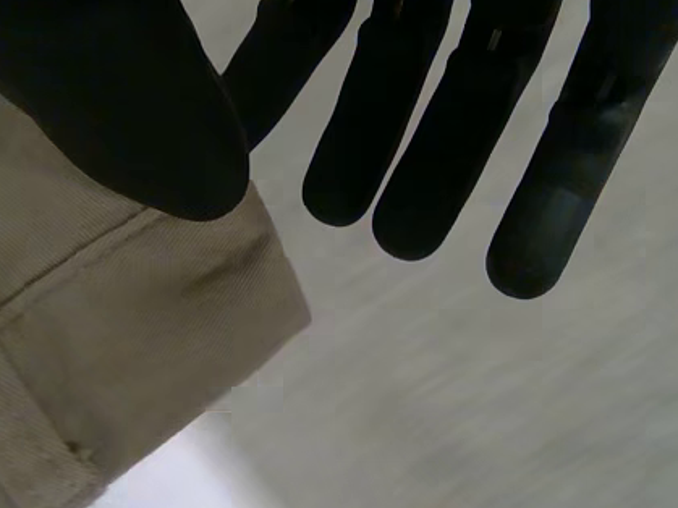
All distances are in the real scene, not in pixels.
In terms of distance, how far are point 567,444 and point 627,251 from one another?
168 mm

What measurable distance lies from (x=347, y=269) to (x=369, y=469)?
18.1 cm

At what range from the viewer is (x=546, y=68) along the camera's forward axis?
0.534 meters

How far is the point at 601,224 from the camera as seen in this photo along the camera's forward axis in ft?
1.727

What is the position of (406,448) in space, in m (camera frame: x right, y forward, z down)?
(0.060, 0.559, 0.173)

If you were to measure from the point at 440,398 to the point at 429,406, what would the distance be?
0.012 meters

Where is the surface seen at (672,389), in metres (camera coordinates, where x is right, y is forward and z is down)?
(0.272, 0.517, 0.111)

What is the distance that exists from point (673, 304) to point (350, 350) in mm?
270

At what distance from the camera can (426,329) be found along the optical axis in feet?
1.819

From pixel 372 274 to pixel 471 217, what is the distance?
0.098m

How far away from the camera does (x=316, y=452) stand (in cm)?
57.4

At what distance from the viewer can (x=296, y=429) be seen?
0.578 meters

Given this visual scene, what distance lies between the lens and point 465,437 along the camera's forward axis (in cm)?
54.9

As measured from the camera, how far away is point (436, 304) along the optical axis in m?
0.553

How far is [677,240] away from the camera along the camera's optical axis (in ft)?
1.693

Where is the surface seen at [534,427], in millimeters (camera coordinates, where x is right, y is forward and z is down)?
(166, 538, 148)

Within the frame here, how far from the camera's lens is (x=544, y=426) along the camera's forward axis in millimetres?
536

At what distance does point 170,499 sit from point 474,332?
0.916 ft
